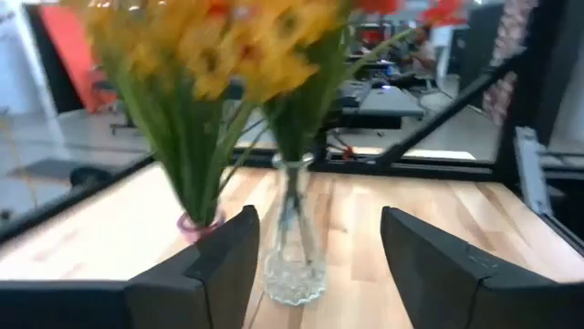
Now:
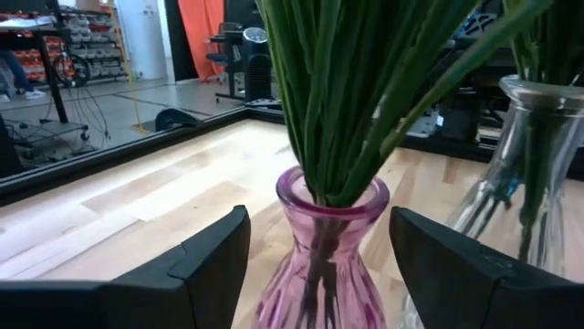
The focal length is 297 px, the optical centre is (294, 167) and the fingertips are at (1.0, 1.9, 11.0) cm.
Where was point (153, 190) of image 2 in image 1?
[88, 238]
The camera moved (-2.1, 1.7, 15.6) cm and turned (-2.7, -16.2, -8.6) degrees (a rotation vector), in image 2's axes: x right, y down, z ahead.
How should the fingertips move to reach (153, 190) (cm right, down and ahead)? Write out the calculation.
In image 1: (88, 238)
Lens distortion: small, but there's too little parallax to triangulate reliably
Estimated depth ≈ 31.5 cm
Right of the camera ≈ -15.1 cm
Down from the camera ≈ 2.5 cm
Offset = (right, down, depth) − fingertips = (-15.1, 2.5, 31.5) − (1.0, 1.9, 11.0) = (-16.1, 0.6, 20.5) cm
Would closing now pinch that exact spot? no
